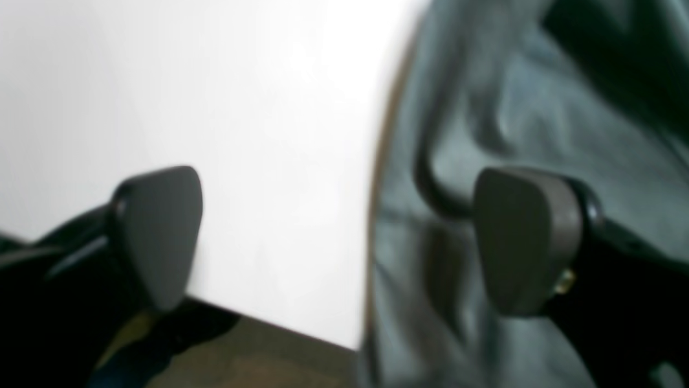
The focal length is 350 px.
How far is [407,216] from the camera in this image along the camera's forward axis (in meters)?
0.144

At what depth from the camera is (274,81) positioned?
0.489ft

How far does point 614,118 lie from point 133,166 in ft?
0.655

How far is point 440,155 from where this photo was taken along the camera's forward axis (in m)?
0.141

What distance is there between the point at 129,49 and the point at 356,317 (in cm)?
15.2

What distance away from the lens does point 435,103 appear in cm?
14.2

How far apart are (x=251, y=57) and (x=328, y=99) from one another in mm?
37

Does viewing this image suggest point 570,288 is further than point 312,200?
No

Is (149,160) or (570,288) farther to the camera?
(149,160)

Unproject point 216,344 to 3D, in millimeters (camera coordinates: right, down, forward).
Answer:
(-355, 418, 951)

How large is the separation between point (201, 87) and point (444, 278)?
13.0cm

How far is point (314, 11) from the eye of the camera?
0.147 m

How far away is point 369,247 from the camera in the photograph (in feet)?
0.484

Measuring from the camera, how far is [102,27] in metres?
0.154

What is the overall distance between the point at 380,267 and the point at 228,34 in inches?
4.60

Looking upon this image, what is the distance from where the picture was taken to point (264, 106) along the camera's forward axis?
15.0 centimetres

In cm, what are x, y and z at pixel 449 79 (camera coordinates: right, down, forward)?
(4.1, -4.5, 14.0)

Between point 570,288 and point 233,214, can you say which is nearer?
point 570,288

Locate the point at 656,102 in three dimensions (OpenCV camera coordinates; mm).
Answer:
(119, -35, 136)

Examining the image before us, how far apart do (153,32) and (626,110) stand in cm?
19.5

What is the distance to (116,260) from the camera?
0.065m
